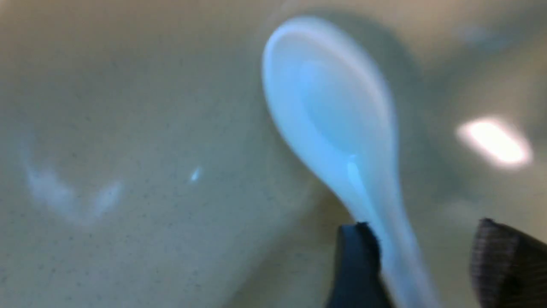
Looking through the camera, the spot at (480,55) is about 15.7 centimeters away.
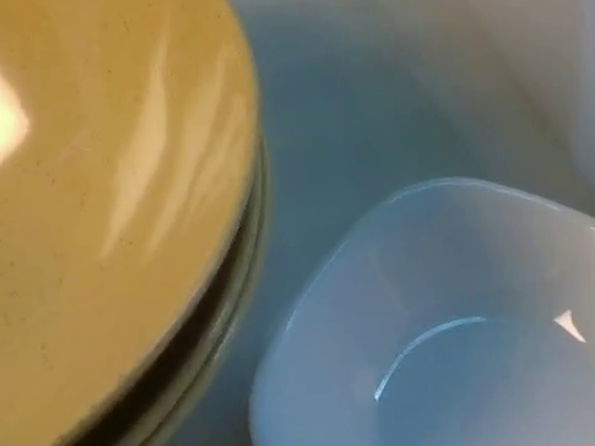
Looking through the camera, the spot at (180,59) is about 32.5 centimeters away.
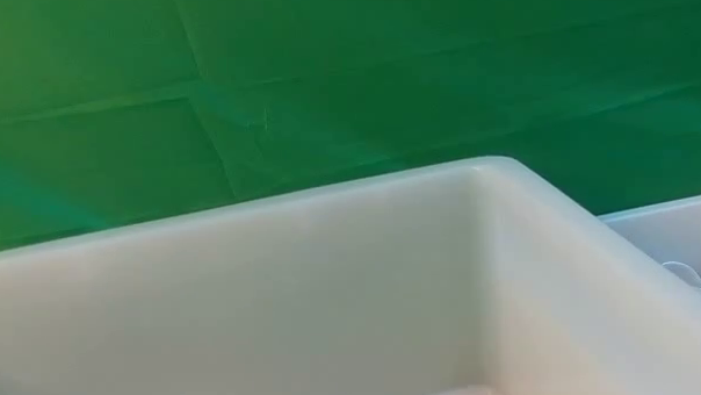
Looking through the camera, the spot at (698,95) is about 65.9 centimeters away.
